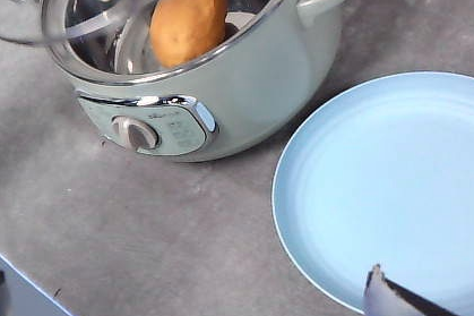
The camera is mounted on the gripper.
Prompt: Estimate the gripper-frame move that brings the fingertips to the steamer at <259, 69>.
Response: right 52 millimeters; up 17 millimeters; forward 262 millimeters

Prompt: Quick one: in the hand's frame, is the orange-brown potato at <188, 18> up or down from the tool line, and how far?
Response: up 49 millimeters

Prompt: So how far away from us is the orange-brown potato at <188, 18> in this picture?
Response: approx. 425 millimeters

